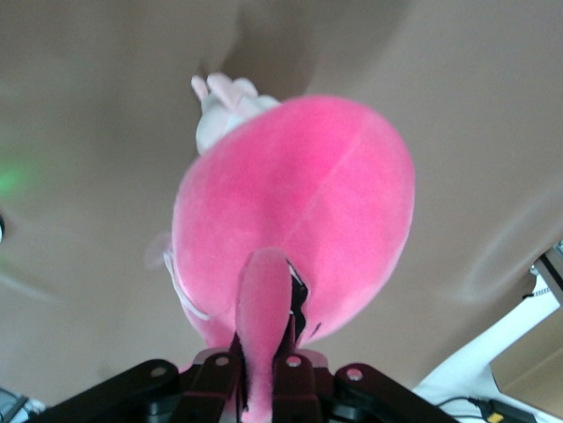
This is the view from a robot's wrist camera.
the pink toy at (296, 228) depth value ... 0.192 metres
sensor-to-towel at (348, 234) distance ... not in frame
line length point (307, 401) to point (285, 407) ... 0.006 metres
